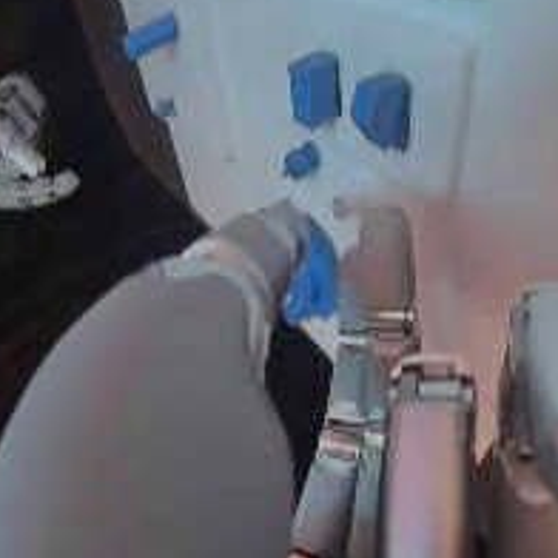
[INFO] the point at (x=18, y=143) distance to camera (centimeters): 27
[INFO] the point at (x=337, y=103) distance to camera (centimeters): 16
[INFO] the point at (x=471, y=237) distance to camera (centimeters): 15
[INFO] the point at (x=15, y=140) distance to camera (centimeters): 27
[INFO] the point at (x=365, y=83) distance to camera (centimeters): 13
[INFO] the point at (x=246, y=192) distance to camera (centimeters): 29
